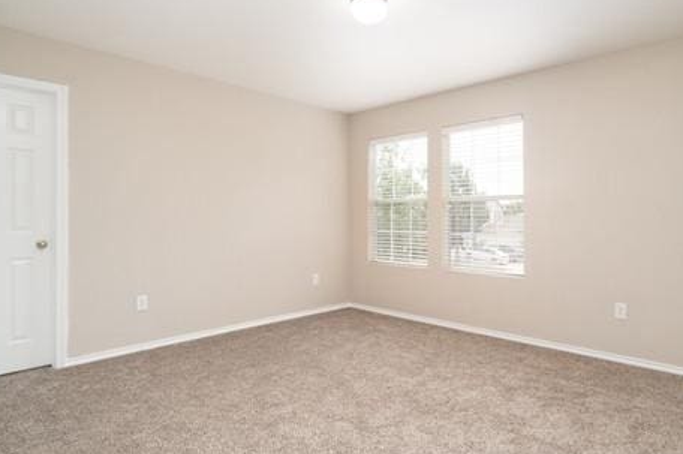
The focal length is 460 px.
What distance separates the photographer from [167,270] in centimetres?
426

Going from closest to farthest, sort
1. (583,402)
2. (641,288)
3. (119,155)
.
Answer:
(583,402) < (641,288) < (119,155)

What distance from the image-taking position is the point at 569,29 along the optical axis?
300cm

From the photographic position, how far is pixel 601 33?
3.04 meters

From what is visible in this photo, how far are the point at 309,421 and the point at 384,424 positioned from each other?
42 centimetres

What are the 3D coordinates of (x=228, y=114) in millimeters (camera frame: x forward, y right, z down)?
(4607, -1090, -1112)

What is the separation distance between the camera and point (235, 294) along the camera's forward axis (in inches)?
185

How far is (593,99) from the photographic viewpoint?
3.50 metres

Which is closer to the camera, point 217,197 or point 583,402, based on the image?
point 583,402

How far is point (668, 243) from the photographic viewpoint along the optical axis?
3111mm

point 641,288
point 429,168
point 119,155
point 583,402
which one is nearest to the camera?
point 583,402

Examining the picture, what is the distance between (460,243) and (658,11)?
2580 mm

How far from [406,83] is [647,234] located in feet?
8.23

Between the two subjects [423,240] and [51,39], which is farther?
[423,240]

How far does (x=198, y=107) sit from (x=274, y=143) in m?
0.89

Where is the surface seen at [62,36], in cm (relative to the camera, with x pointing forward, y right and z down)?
(356, -203, -141)

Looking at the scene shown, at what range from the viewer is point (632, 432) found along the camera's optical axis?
2278 millimetres

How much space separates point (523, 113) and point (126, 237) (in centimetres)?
360

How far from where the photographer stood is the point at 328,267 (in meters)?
5.54

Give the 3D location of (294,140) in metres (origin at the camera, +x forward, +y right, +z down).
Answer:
(5.17, -0.51, -0.98)

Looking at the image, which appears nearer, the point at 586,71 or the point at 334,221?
the point at 586,71

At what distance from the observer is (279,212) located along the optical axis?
5063 mm

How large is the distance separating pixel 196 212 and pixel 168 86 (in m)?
1.15
